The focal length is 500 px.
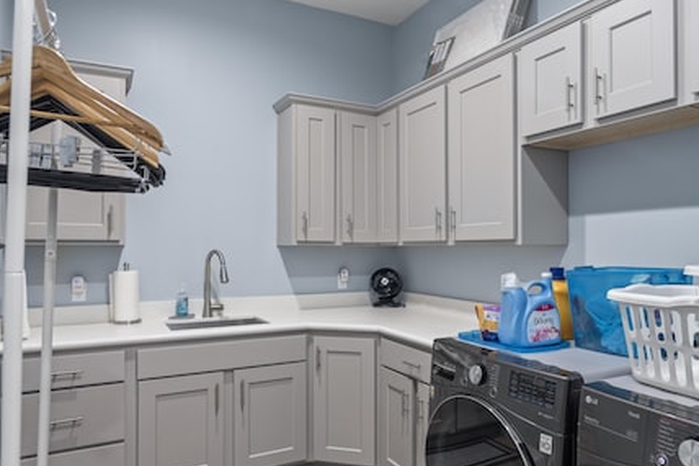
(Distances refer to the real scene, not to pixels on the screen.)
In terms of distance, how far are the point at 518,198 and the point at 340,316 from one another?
1320mm

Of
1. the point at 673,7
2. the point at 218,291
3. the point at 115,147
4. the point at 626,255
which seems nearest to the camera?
the point at 115,147

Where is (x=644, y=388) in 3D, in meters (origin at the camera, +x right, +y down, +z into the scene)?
(0.78, 0.41, 1.26)

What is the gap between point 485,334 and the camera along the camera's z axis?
1.86 metres

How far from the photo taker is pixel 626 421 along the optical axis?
1105 mm

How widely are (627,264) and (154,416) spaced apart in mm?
2212

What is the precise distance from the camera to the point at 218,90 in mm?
3203

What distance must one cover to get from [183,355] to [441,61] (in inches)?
84.0

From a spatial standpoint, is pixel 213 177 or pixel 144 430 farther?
pixel 213 177

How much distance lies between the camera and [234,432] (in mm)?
2498

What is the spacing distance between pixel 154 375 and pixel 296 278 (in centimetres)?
120

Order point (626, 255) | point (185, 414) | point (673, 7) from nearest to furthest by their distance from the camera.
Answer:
point (673, 7), point (626, 255), point (185, 414)

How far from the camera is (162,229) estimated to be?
300 centimetres

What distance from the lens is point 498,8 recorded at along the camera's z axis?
2605mm

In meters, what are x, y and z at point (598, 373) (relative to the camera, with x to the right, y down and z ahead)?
(0.74, 0.41, 1.42)

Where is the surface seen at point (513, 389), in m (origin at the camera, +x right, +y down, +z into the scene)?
(0.49, 0.47, 1.45)

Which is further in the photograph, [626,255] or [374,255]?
[374,255]

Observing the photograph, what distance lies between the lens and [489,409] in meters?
1.53

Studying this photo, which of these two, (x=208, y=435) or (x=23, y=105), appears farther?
(x=208, y=435)

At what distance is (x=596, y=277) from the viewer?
1.73m

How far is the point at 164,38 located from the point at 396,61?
1.60 metres

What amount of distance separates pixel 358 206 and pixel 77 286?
1.67 meters

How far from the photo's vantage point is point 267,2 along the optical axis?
3381mm
